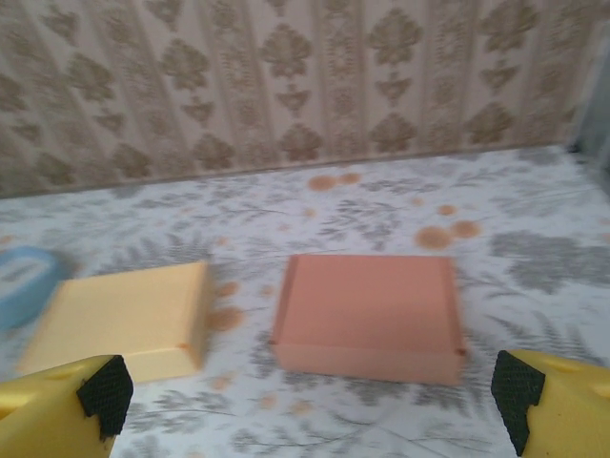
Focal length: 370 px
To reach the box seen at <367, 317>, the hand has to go right.
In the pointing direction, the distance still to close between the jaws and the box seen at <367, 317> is one hundred seventy-eight millimetres.
